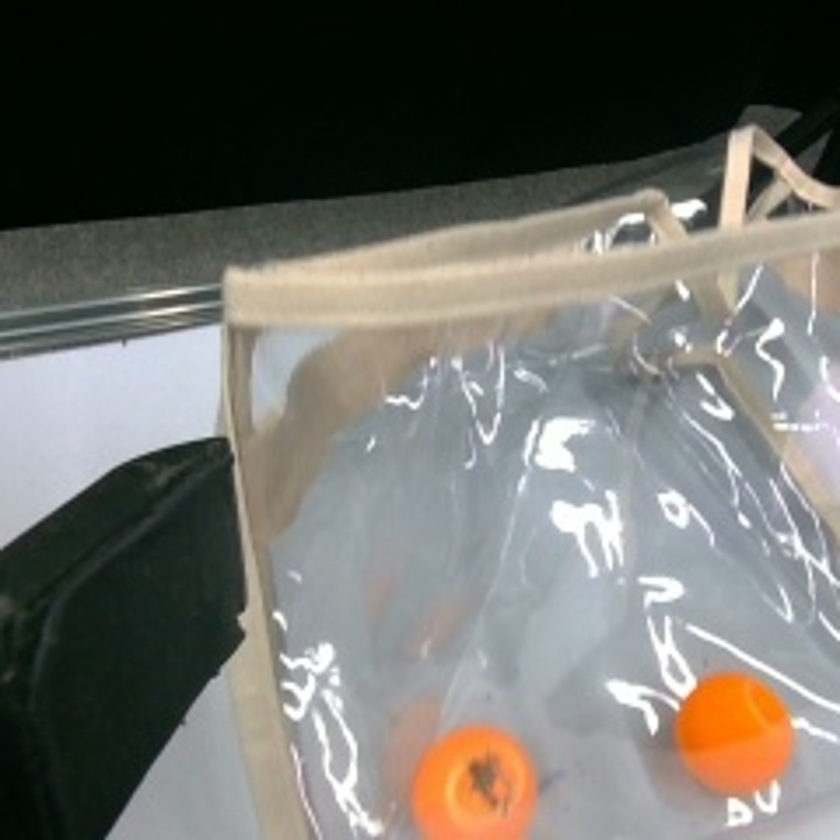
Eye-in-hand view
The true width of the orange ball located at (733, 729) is 42 mm.
